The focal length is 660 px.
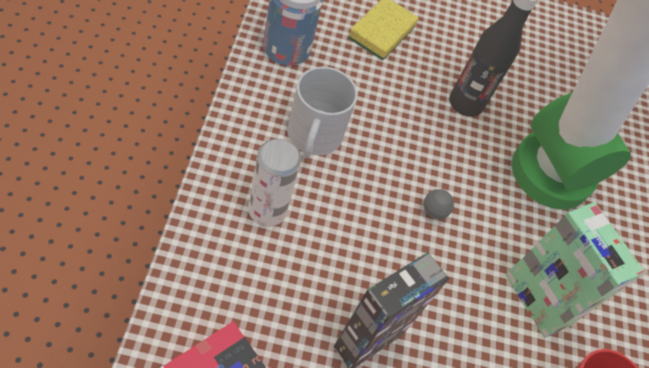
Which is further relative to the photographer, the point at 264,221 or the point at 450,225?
the point at 450,225

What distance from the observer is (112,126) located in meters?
1.73

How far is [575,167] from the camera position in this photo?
89.6 cm

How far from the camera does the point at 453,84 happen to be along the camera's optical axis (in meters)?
1.08

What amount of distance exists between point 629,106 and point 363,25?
446 mm

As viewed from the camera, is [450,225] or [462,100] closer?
[450,225]

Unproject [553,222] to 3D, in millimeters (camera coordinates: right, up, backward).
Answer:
(338, -57, -973)

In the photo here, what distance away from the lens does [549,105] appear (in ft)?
3.06

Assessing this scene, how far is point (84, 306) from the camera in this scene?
1.47 m

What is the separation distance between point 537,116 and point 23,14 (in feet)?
5.02

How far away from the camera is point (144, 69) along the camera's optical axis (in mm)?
1845

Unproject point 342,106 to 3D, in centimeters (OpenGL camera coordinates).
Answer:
(2.6, 11.2, -96.4)

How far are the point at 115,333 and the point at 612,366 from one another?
1.04 metres

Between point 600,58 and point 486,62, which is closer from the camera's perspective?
point 600,58

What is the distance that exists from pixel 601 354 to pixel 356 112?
0.48 metres

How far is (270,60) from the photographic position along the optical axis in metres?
1.04

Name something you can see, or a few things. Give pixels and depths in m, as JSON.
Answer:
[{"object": "bottle", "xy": [490, 60], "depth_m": 0.948}]

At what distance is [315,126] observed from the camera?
88.0 centimetres
